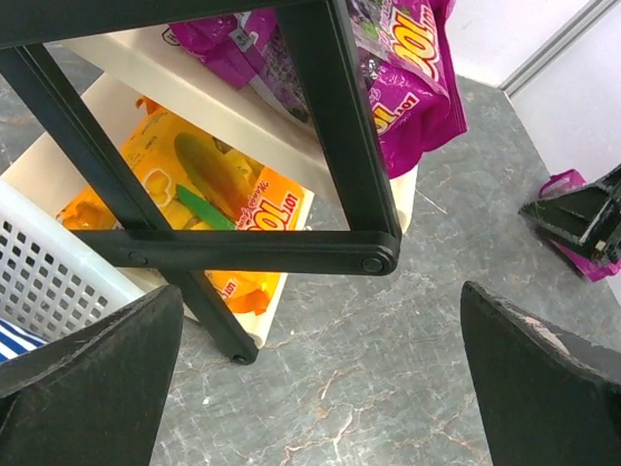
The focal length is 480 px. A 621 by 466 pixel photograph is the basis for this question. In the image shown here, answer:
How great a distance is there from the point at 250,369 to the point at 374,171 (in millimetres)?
259

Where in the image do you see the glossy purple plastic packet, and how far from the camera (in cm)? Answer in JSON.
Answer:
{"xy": [408, 71], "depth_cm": 22.2}

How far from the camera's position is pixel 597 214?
472 mm

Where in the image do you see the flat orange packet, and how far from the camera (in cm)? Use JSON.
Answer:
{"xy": [214, 183], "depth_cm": 39.2}

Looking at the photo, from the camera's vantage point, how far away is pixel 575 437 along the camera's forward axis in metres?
0.078

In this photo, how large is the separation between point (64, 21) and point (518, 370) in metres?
0.201

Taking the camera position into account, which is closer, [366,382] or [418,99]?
[418,99]

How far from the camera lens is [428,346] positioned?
1.762 feet

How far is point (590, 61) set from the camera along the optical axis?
0.897m

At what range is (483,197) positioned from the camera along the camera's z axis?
75.1 cm

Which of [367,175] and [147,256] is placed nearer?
[367,175]

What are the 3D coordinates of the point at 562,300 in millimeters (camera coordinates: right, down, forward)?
(381, 102, 714)

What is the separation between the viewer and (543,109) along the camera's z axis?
0.974 metres

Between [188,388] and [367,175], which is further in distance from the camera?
[188,388]

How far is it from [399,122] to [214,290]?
191 millimetres

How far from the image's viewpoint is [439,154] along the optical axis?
75.2cm

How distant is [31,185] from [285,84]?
26.4 centimetres

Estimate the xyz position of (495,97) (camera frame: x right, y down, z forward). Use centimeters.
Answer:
(37.4, -27.4, 96.1)

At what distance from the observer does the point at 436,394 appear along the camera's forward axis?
1.668 ft
